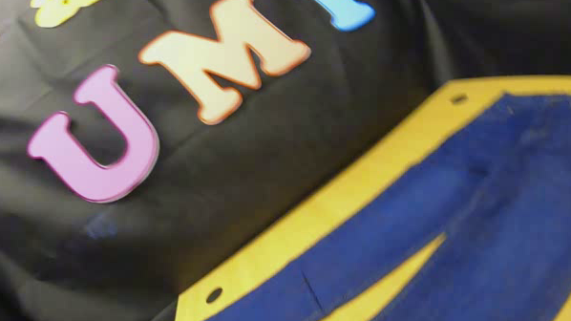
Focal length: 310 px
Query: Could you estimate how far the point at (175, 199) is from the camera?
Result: ~69.0 cm
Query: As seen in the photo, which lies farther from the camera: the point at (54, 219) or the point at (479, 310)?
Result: The point at (54, 219)
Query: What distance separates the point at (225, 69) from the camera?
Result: ~69.1 cm
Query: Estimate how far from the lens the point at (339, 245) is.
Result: ~52.9 cm
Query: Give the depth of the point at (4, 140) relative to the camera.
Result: ~54.1 cm
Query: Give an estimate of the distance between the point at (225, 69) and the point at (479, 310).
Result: ~70.4 cm
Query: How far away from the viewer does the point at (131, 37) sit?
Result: ~62.7 cm
